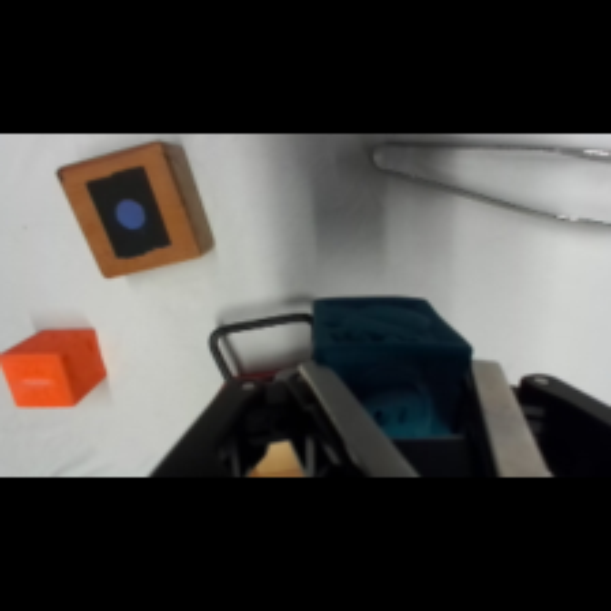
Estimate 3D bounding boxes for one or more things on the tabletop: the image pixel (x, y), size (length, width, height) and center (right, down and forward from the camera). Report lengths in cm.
- wooden block: [137, 208], [9.0, 8.6, 3.8], [-13.1, -7.6, 27.2] cm

